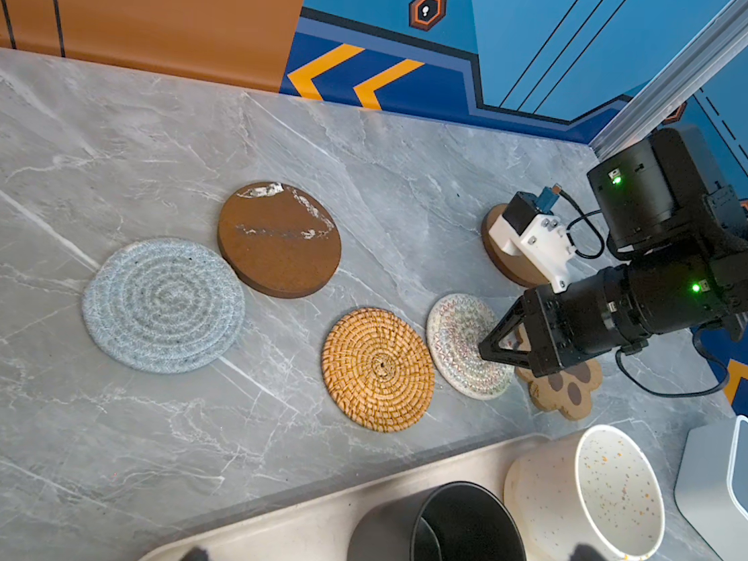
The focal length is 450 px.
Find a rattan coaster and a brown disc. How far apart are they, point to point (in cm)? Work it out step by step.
Rattan coaster: at (377, 368), depth ≈ 39.6 cm
Brown disc: at (279, 239), depth ≈ 40.1 cm
Offset across the image ≈ 13.7 cm
Depth offset = 40.1 - 39.6 = 0.5 cm
Distance = √(offset across the image² + depth offset²) = √(13.7² + 0.5²) = 13.7 cm
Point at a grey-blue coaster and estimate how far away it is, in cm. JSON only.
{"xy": [164, 302], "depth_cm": 33.6}
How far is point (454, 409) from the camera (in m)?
0.420
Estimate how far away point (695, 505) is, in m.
0.480
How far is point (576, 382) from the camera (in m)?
0.498
